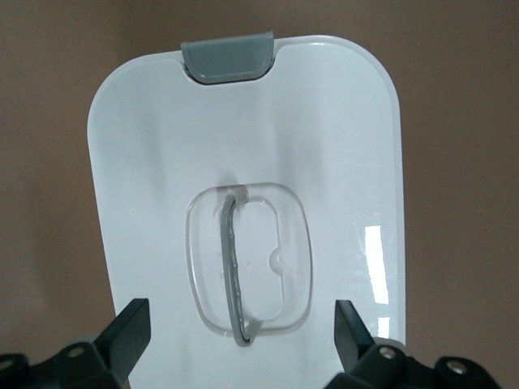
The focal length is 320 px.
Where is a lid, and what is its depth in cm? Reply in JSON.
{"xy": [249, 194], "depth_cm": 23.5}
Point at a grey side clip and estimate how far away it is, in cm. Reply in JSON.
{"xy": [238, 58], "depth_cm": 21.5}
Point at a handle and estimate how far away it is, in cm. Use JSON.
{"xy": [244, 335], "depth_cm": 23.0}
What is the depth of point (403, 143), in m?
0.370
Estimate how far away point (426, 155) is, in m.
0.370
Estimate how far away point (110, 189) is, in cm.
24.2
